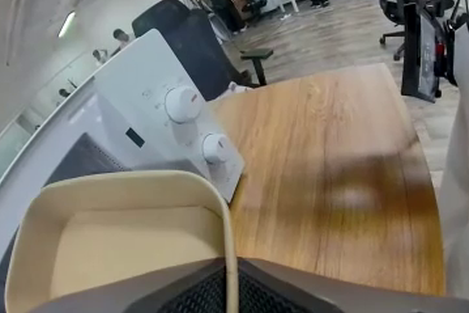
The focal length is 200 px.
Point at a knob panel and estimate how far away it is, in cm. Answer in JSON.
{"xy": [175, 111], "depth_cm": 20.1}
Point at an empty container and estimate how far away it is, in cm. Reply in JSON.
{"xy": [118, 250], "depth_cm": 12.8}
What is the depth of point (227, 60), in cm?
121.1
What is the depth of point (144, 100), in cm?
17.9
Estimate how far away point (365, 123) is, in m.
0.283
